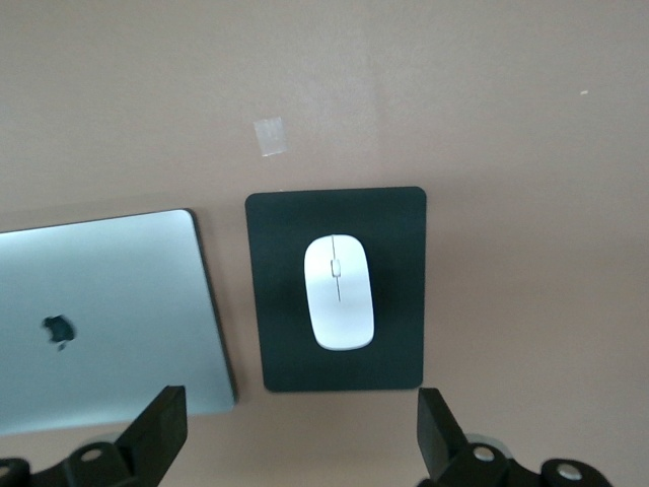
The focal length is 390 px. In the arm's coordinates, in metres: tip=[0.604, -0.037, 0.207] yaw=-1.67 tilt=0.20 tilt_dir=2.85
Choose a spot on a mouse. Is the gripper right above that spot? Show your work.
Mouse: pixel (337, 273)
Spot straight below the gripper: (324, 253)
Error right in the image ~ 0.012 m
Error up in the image ~ -0.018 m
Image right, in the arm's axes = (cos(yaw), sin(yaw)) = (cos(-1.67), sin(-1.67)) = (-0.099, -0.995)
Image up, in the arm's axes = (-sin(yaw), cos(yaw)) = (0.995, -0.099)
Move = error right * image right + error up * image up = 0.012 * (-0.099, -0.995) + (-0.018) * (0.995, -0.099) = (-0.019, -0.010) m
New position = tip + move = (0.604, -0.037) + (-0.019, -0.010) = (0.585, -0.047) m
Distance to move = sqrt((-0.019)**2 + (-0.010)**2) = 0.021 m
Lined up (within 0.02 m)? 0.021 >= 0.02, so no
